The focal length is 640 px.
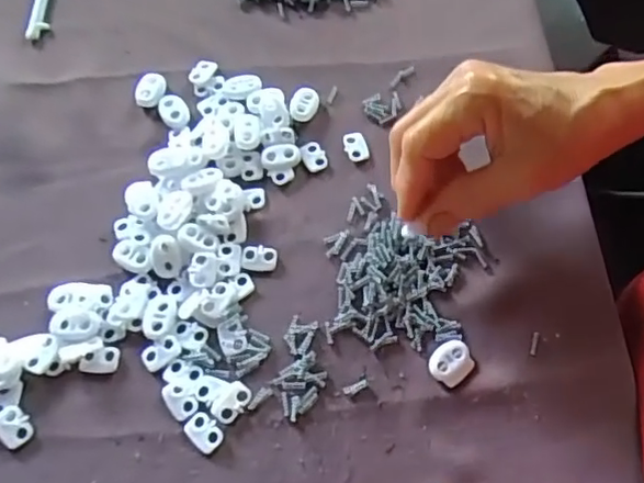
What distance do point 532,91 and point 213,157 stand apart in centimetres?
18.9

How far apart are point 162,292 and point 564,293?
21.3 centimetres

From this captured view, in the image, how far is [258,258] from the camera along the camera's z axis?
0.365 metres

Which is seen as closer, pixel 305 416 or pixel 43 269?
pixel 305 416

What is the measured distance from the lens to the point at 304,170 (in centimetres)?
38.3

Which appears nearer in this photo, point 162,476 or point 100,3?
point 162,476

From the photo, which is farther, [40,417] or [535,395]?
[40,417]

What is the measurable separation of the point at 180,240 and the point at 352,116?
0.121 m

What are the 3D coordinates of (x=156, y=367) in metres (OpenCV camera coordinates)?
(-0.078, 0.060, 0.353)

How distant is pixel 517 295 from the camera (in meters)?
0.340

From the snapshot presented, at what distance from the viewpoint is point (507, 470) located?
0.310 m

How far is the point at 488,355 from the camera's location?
33.0cm

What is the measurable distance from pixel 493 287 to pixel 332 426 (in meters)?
0.108

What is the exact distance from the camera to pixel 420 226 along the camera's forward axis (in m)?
0.312

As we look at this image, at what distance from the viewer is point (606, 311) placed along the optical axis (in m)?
0.329

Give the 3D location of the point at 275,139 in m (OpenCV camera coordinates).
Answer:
(-0.025, -0.060, 0.387)

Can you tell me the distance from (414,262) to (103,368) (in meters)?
0.162

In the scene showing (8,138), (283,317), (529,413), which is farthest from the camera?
(8,138)

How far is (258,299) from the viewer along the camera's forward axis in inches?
14.10

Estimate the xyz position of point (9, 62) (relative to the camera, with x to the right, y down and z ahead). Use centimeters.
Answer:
(-18.7, -11.3, 43.7)

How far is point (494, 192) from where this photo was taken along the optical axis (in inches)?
11.49

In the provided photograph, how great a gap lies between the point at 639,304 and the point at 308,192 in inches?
7.86

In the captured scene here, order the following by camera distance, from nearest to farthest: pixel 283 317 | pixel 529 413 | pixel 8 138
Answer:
pixel 529 413 → pixel 283 317 → pixel 8 138
